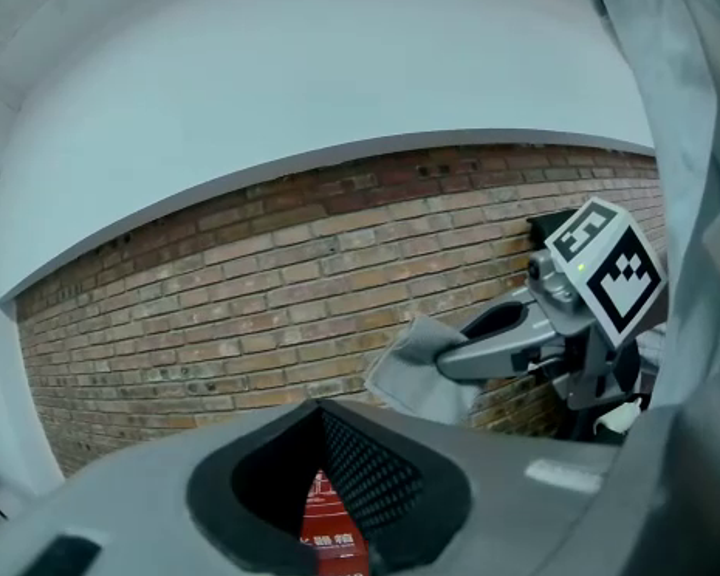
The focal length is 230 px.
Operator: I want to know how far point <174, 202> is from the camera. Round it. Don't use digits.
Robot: fifty-two centimetres
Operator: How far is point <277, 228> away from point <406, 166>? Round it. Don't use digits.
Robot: forty-five centimetres
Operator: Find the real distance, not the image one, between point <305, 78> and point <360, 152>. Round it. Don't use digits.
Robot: twenty-eight centimetres
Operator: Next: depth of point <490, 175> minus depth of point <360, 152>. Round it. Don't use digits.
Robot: thirteen centimetres
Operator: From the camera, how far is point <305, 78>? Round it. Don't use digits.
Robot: fifty-three centimetres
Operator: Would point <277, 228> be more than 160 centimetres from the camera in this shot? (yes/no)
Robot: no
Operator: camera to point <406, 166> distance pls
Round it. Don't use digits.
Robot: seventy-one centimetres
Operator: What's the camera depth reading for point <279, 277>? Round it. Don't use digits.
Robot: sixty-six centimetres
